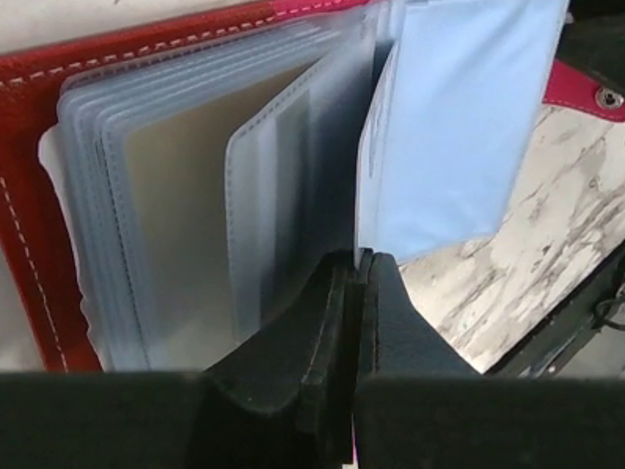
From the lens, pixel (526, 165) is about 254 millimetres away.
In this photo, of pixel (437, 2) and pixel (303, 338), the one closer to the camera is pixel (303, 338).
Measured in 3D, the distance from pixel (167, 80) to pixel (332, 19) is 42 millimetres.
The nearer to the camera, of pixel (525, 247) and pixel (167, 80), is pixel (167, 80).
